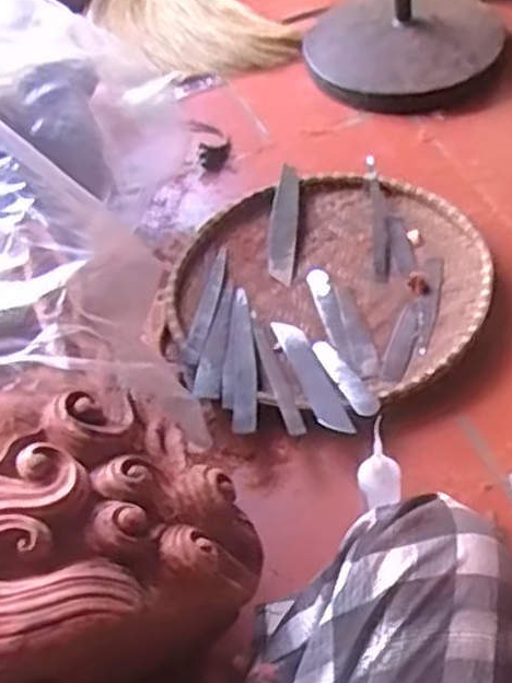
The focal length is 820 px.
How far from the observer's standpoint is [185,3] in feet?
4.18

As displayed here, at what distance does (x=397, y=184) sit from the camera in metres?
0.96

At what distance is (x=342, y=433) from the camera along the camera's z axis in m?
0.74

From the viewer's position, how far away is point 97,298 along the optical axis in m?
0.75

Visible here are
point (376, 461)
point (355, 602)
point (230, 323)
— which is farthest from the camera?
point (230, 323)

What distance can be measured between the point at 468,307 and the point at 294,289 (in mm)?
189

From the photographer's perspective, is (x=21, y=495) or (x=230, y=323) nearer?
(x=21, y=495)

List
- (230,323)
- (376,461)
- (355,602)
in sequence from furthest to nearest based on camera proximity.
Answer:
(230,323) → (376,461) → (355,602)

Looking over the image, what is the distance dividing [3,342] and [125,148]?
52.3 centimetres

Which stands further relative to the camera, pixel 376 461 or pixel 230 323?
pixel 230 323

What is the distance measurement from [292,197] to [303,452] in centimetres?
34.0

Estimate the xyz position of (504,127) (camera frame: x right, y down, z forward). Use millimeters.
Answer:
(316, -267, 1053)

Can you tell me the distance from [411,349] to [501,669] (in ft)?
1.34

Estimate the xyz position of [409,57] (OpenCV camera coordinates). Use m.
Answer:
(0.198, -0.357, 1.084)

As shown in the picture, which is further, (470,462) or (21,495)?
(470,462)

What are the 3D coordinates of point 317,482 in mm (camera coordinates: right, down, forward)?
(56, 128, 728)

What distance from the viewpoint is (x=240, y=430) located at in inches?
29.85

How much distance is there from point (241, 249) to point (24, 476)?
0.50 meters

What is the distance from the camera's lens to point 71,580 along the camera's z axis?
46.6cm

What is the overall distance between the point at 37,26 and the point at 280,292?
416 millimetres

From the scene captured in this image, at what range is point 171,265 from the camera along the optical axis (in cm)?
93.3

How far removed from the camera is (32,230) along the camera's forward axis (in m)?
0.64

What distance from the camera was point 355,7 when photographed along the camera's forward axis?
117.2 cm
